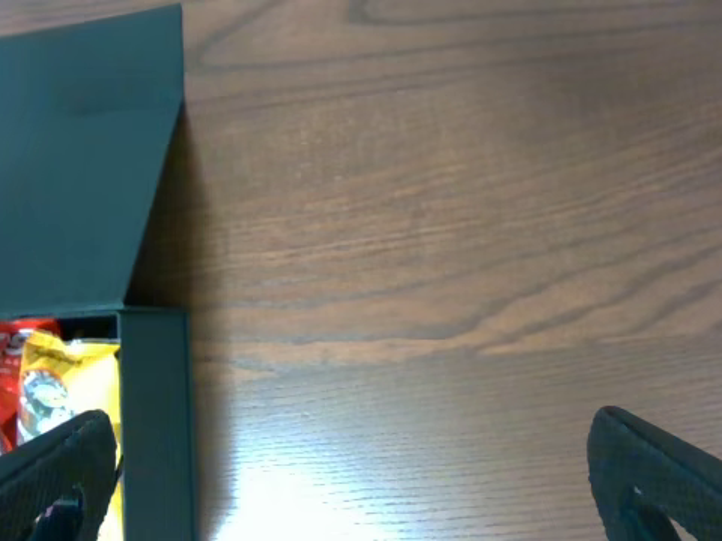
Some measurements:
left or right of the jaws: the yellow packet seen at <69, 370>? left
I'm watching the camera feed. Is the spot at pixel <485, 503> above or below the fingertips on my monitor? below
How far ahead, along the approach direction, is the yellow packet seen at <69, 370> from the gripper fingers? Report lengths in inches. around 6.3 inches
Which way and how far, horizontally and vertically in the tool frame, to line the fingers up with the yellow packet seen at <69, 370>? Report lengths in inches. left: 6.4 inches, then down: 4.0 inches
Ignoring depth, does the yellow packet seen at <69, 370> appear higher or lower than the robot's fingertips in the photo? higher
